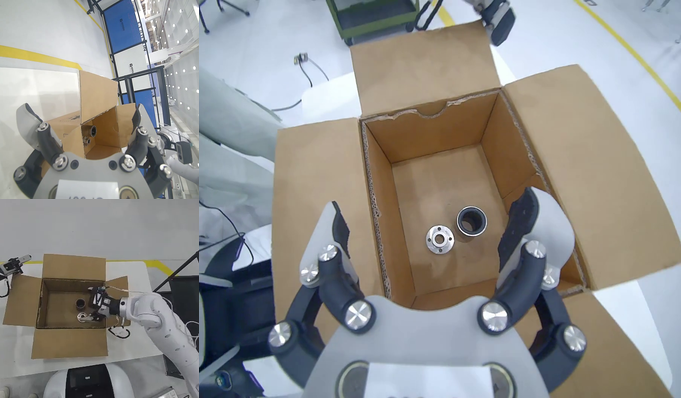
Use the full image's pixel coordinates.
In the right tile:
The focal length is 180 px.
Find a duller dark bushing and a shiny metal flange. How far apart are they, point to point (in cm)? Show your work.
Duller dark bushing: pixel (472, 220), depth: about 33.6 cm
Shiny metal flange: pixel (440, 239), depth: about 36.6 cm
Offset across the image: about 7.2 cm
Depth offset = 36.6 - 33.6 = 3.0 cm
Straight-line distance = sqrt(offset across the image^2 + depth offset^2) = sqrt(7.2^2 + 3.0^2) = 7.8 cm
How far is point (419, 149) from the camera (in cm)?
38.8
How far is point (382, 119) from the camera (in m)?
0.281
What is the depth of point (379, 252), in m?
0.223
